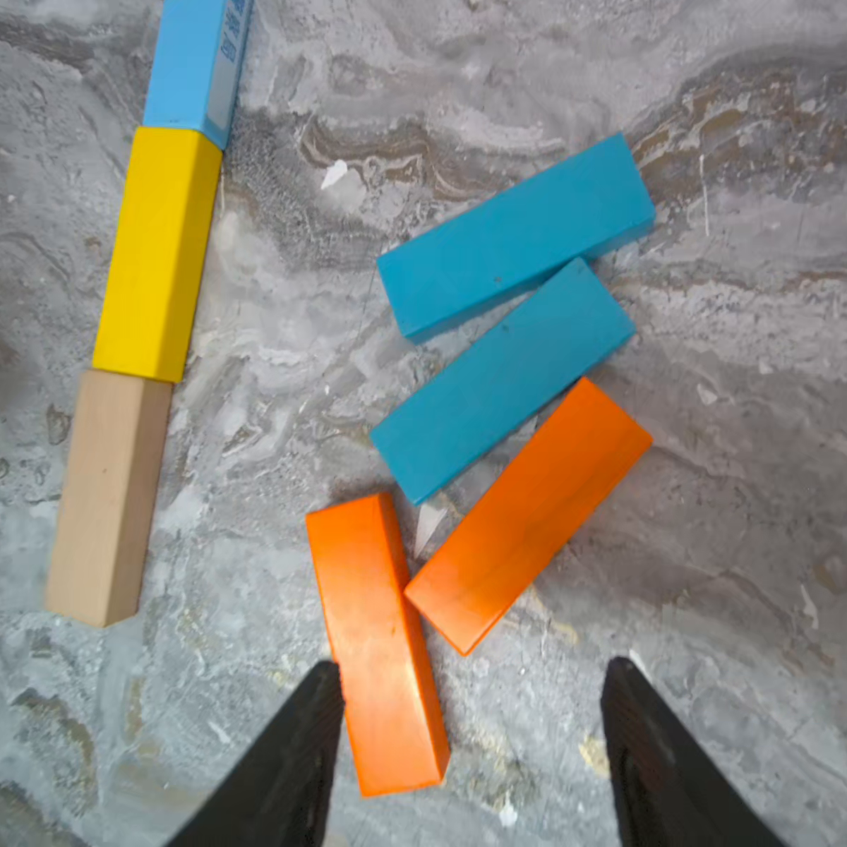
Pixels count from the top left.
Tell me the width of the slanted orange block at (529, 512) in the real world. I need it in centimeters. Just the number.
2.9
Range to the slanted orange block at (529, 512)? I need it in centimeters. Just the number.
15.3
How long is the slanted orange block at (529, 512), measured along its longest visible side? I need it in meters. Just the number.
0.090
